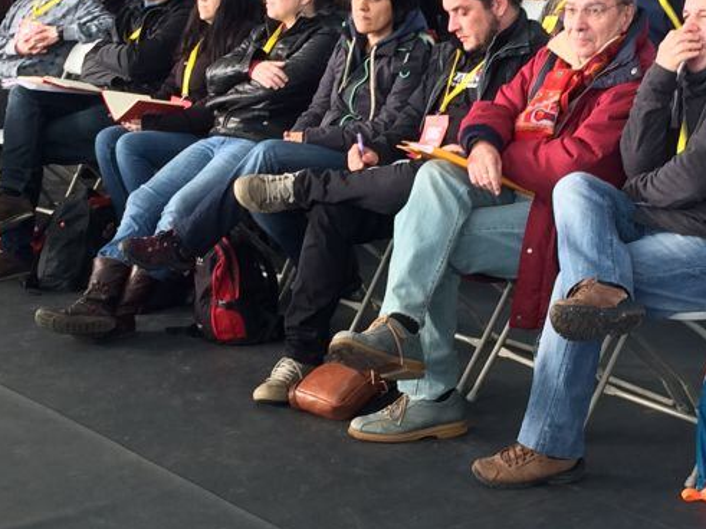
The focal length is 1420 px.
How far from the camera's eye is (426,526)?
312cm

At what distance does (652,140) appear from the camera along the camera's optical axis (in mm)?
3486

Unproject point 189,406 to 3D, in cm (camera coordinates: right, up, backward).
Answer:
(-46, -40, -396)

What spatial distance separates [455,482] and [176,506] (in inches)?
26.5

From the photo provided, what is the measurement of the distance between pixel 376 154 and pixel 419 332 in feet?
2.20

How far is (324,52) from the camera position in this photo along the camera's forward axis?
4.86 m

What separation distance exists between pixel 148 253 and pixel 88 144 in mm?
1365

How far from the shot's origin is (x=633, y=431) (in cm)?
372

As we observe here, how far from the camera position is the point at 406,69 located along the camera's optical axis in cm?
444

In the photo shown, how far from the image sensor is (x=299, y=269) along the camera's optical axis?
408cm

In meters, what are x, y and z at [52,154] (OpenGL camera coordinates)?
(-1.20, 0.44, -5.65)

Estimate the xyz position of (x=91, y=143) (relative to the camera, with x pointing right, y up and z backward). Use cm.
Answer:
(-104, 48, -562)

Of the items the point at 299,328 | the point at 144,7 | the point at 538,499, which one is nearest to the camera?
the point at 538,499

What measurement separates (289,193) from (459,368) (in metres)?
0.71

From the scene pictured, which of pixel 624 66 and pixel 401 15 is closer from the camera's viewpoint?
pixel 624 66

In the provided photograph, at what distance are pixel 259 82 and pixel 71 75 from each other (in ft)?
4.66

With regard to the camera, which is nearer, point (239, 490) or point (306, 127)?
point (239, 490)

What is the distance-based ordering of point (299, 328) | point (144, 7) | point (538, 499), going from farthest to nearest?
point (144, 7) → point (299, 328) → point (538, 499)

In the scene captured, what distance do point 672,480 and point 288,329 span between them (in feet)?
4.09

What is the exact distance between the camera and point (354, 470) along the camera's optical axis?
348 cm

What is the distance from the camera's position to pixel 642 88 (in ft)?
11.4

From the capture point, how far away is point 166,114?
5.02m

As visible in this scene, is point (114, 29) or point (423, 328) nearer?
point (423, 328)
